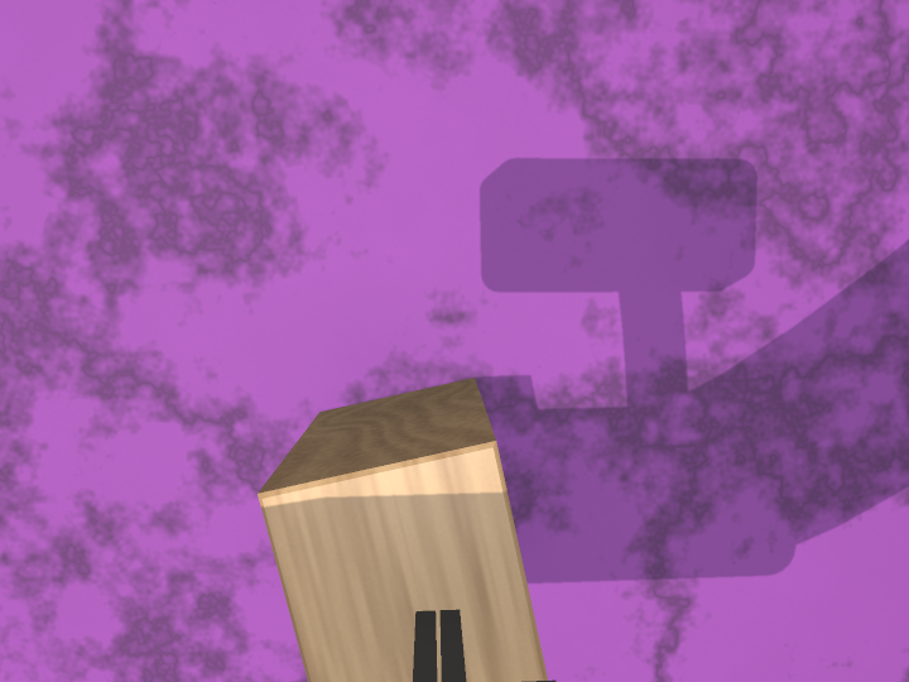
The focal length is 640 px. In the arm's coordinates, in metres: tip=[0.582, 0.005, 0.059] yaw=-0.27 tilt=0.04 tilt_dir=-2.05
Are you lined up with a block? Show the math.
Block: pixel (400, 539)
Where the gripper would land: (438, 627)
Offset right in the image ~ -0.006 m
Offset up in the image ~ 0.018 m
Image right, in the arm's axes = (cos(yaw), sin(yaw)) = (cos(-0.27), sin(-0.27)) = (0.964, -0.267)
Image up, in the arm's axes = (-sin(yaw), cos(yaw)) = (0.267, 0.964)
Move = offset right * image right + offset up * image up = -0.006 * (0.964, -0.267) + 0.018 * (0.267, 0.964) = (-0.001, 0.019) m
New position = tip + move = (0.582, 0.005) + (-0.001, 0.019) = (0.581, 0.024) m
Length of the move = sqrt((-0.001)**2 + 0.019**2) = 0.019 m
Lined up (within 0.02 m)? 0.019 < 0.02, so yes
